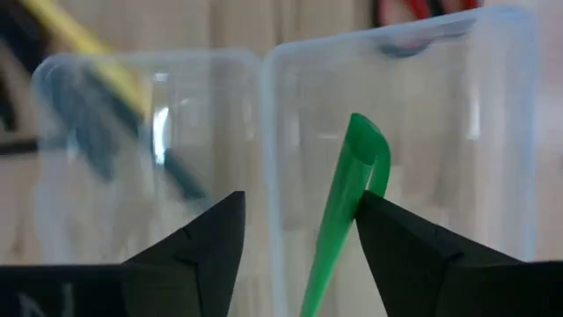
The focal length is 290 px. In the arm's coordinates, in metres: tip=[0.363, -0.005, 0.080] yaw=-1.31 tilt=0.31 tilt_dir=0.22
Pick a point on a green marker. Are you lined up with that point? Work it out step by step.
Green marker: at (346, 198)
Going straight down, the gripper lands at: (293, 178)
Gap right in the picture ≈ 0.013 m
Gap up in the picture ≈ 0.004 m
Picture right, in the arm's axes = (cos(yaw), sin(yaw)) = (cos(-1.31), sin(-1.31)) = (0.258, -0.966)
Picture up, in the arm's axes = (-sin(yaw), cos(yaw)) = (0.966, 0.258)
Move = gap right × picture right + gap up × picture up = 0.013 × (0.258, -0.966) + 0.004 × (0.966, 0.258) = (0.007, -0.012) m
Target = tip + move = (0.363, -0.005) + (0.007, -0.012) = (0.370, -0.017) m
Distance to move = √(0.007² + (-0.012)²) = 0.014 m
Lined up (within 0.02 m)? 0.014 < 0.02, so yes
